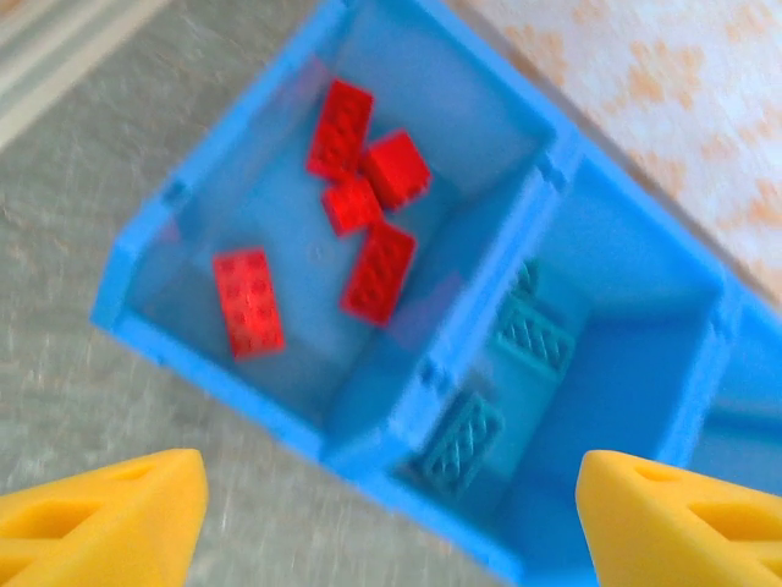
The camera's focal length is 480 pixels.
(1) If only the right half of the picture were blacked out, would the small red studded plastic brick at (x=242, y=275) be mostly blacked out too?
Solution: no
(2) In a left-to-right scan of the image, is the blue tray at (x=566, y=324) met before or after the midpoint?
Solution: after
